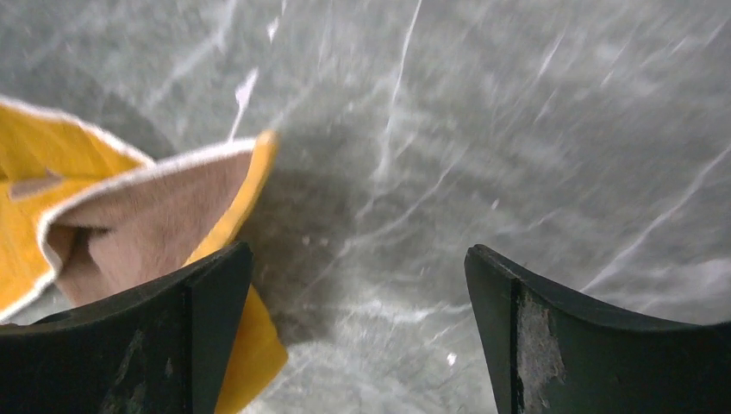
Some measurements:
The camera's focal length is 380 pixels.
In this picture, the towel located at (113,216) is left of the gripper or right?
Left.
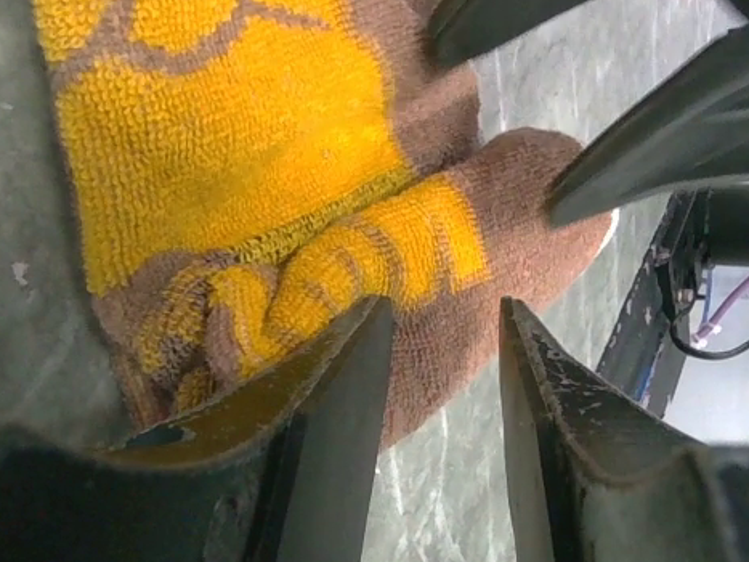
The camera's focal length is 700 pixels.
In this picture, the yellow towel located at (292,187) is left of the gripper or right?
Left.
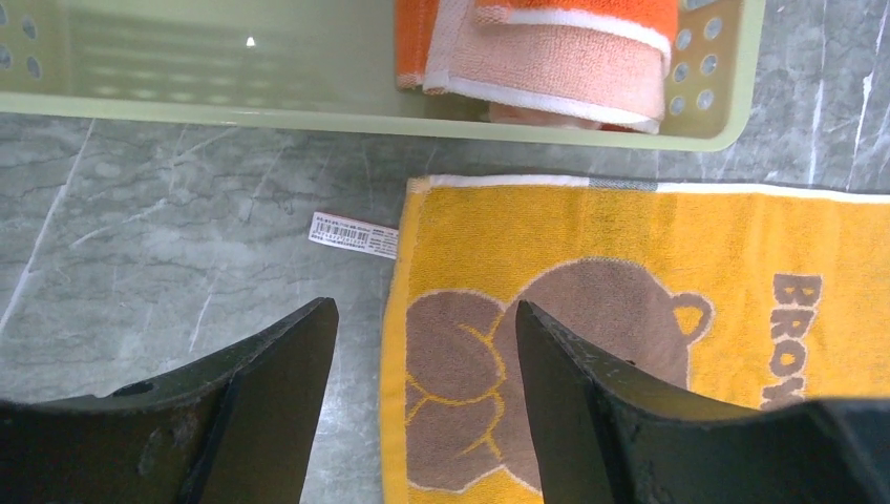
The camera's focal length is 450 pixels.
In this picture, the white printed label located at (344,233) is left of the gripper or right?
Left.
